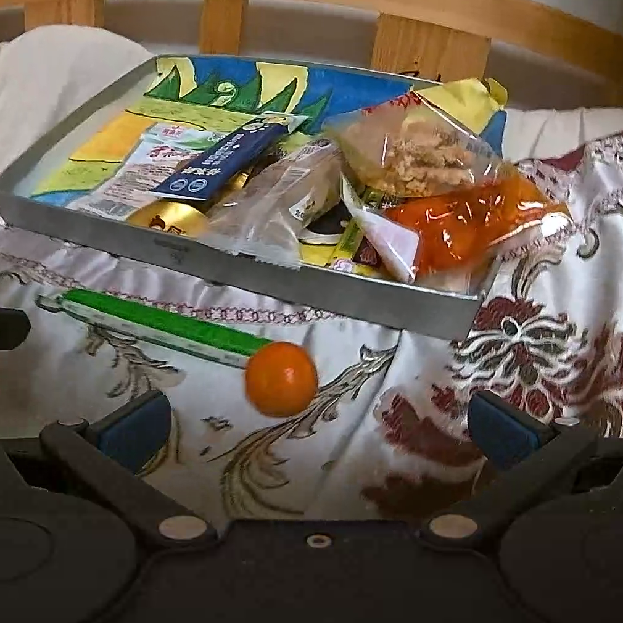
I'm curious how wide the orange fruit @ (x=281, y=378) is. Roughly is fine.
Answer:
Width-wise, the orange fruit @ (x=281, y=378) comes in at 3 centimeters.
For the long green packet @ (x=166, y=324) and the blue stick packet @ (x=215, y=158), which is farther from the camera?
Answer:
Of the long green packet @ (x=166, y=324) and the blue stick packet @ (x=215, y=158), the more distant from the viewpoint is the blue stick packet.
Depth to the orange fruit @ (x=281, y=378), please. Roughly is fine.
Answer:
Measured from the camera, the orange fruit @ (x=281, y=378) is 19 centimeters away.
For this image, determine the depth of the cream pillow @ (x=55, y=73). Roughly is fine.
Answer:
In camera coordinates, the cream pillow @ (x=55, y=73) has a depth of 39 centimeters.
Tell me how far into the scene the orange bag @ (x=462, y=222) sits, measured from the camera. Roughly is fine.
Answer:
Measured from the camera, the orange bag @ (x=462, y=222) is 24 centimeters away.
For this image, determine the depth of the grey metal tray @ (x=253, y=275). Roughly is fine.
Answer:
The estimated depth of the grey metal tray @ (x=253, y=275) from the camera is 24 centimeters.
